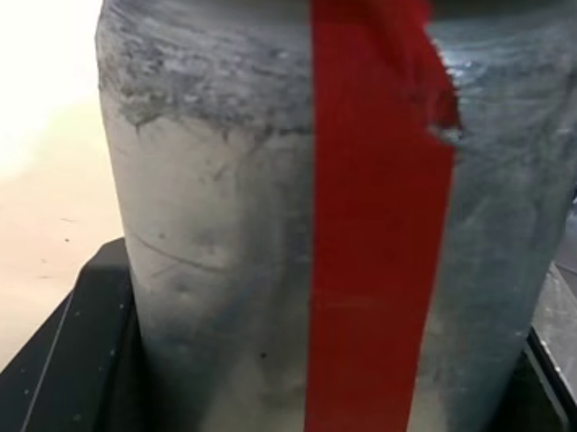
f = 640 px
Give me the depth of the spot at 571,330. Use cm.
6.7 centimeters
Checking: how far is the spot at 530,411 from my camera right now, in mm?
64 millimeters
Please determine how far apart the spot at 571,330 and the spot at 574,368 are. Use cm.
0.5 centimeters
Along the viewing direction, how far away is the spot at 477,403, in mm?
65 millimeters
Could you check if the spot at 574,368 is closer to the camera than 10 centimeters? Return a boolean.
true
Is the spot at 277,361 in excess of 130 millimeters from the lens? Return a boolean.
false
